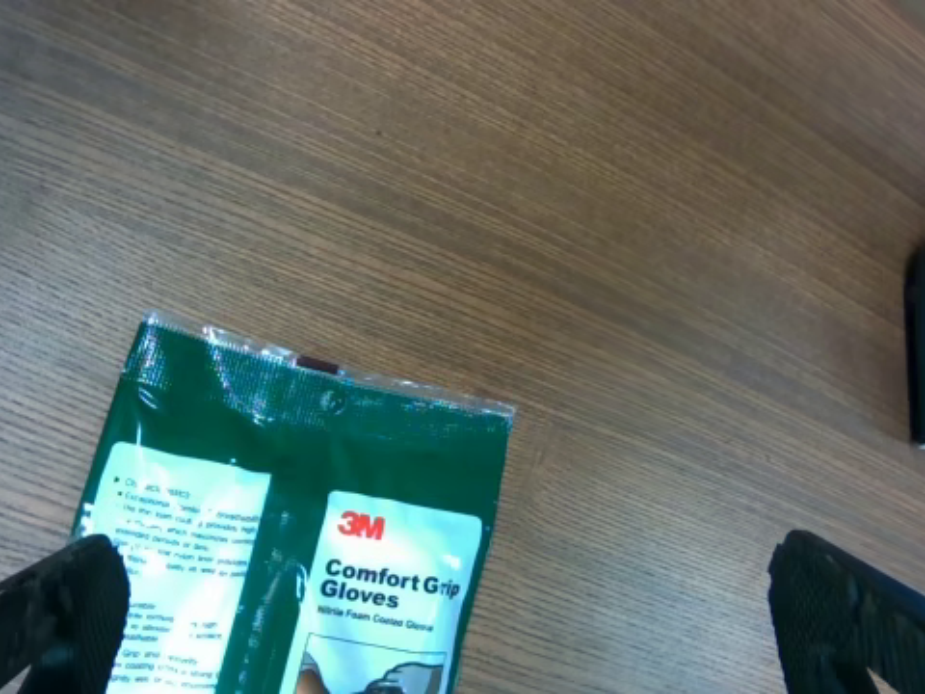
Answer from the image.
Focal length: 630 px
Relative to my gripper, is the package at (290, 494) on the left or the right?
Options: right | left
left
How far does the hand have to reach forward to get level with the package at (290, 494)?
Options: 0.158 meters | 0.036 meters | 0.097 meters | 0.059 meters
0.097 meters
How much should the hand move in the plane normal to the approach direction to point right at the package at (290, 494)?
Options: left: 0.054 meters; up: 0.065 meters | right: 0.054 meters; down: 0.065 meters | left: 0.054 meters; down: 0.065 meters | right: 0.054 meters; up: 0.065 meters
left: 0.054 meters; down: 0.065 meters
